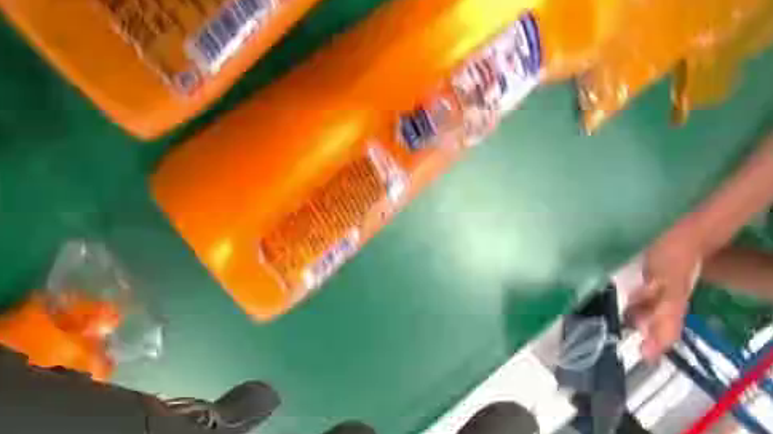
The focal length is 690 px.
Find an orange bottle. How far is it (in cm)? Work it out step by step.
Location: (278, 190)
Opposite edges: (374, 15), (471, 144)
Span in pixels = √((471 − 374)² + (144 − 15)²) = 161 px
True span ≈ 7.2 cm
Distance from the camera = focal length × true span ÷ span in pixels = 690 × 7.2 ÷ 161 = 30.9 cm
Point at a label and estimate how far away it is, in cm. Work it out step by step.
Location: (462, 112)
Opposite edges: (418, 149), (540, 42)
Span in pixels = √((540 − 418)² + (149 − 42)²) = 162 px
True span ≈ 7.3 cm
Distance from the camera = focal length × true span ÷ span in pixels = 690 × 7.3 ÷ 162 = 31.1 cm
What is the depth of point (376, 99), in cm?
29.0
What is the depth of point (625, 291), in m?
0.888
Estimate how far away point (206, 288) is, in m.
0.392
